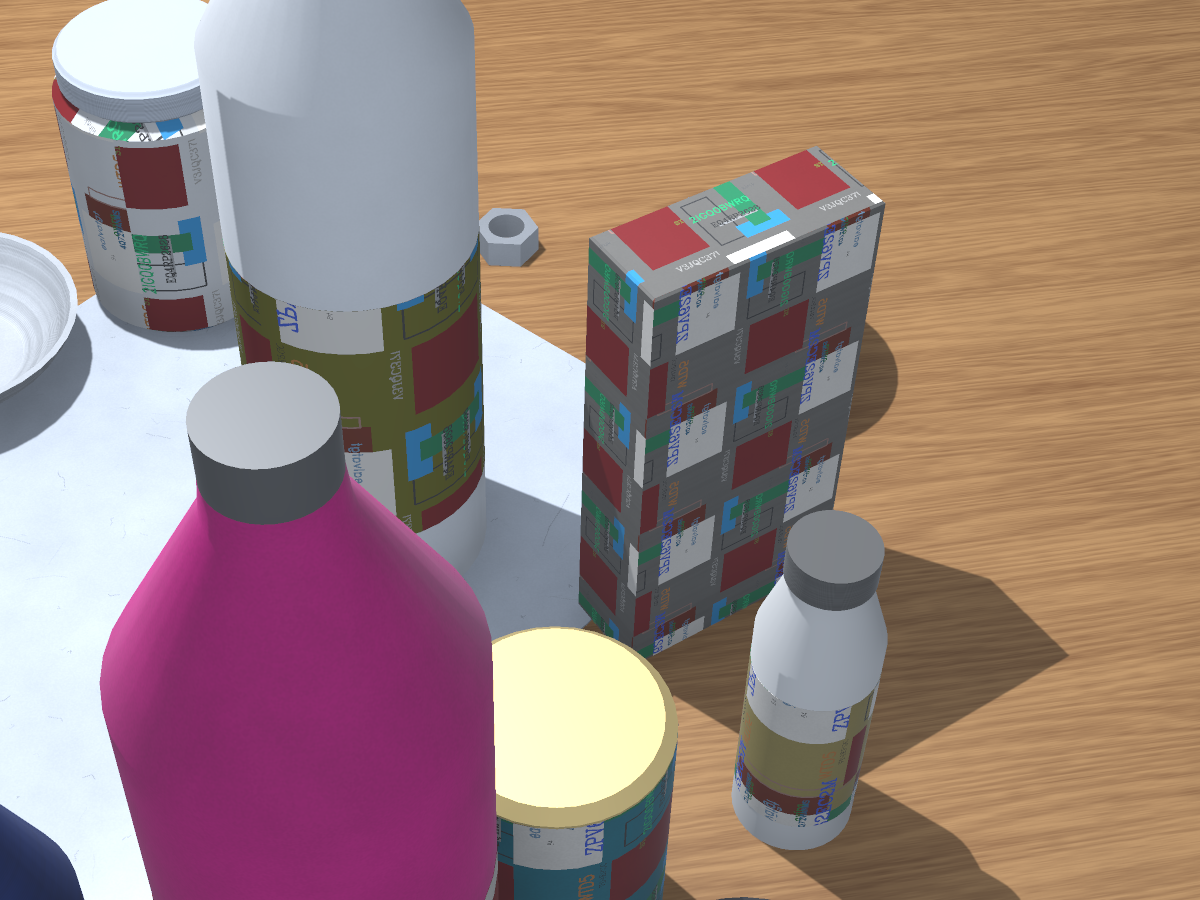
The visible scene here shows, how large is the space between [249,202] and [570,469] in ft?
0.752

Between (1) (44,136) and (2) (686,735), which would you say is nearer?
(2) (686,735)

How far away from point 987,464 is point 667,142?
0.255 metres

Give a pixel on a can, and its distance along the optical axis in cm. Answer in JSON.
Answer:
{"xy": [581, 767], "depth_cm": 55.8}

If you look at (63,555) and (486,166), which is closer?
(63,555)

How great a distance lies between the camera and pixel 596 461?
0.673 metres

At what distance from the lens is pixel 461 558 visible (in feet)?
2.437

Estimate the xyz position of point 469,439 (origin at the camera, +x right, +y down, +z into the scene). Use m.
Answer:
(-0.048, -0.004, 0.705)

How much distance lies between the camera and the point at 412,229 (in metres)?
0.611

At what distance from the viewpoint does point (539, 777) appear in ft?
1.823

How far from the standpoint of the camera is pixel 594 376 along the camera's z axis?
647 mm

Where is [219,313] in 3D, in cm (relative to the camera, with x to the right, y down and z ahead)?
(-16.7, -6.0, 83.6)

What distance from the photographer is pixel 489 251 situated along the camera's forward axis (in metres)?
0.876

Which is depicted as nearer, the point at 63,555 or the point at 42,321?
the point at 63,555

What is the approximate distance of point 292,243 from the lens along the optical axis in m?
0.608

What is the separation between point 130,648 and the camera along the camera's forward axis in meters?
0.410

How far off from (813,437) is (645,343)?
0.112 meters

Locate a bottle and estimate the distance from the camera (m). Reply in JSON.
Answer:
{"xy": [300, 676], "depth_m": 0.390}

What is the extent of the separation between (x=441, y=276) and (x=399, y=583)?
0.248 meters
